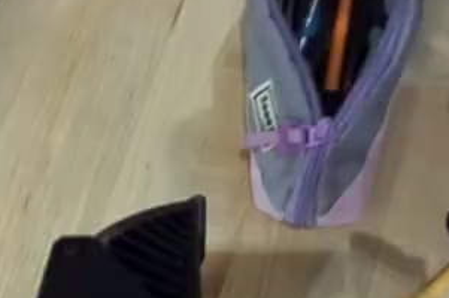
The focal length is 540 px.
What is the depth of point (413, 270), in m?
0.356
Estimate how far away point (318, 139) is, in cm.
28.8
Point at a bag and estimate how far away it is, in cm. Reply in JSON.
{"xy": [315, 151], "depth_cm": 29.2}
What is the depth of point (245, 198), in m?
0.370
